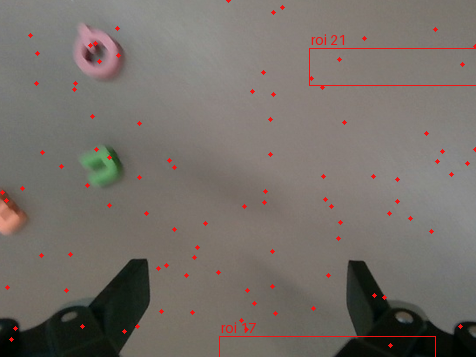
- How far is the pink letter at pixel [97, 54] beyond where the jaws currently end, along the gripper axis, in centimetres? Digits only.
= 10.2
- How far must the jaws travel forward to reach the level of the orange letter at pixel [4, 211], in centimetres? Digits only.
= 9.6
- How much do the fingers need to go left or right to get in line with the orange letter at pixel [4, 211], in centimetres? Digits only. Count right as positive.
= -19.5
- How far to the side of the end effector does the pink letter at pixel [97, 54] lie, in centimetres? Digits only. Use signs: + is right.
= -12.0
